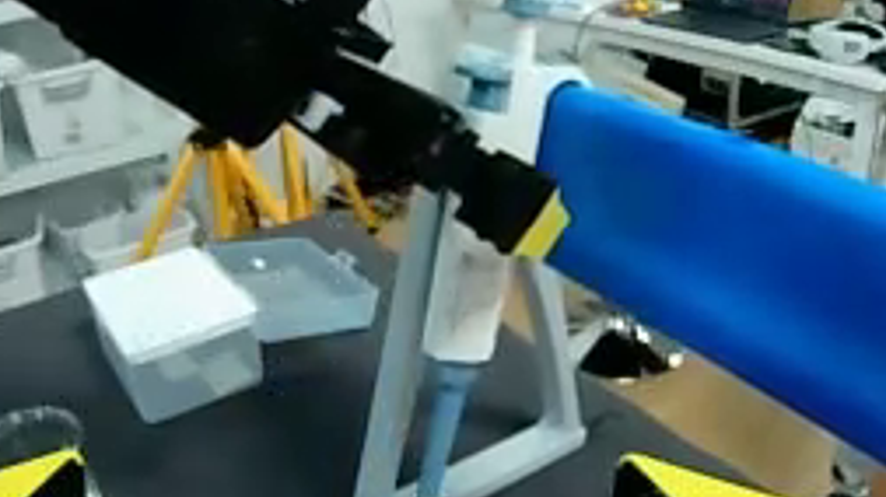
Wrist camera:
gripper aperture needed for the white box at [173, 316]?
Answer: 11.6 centimeters
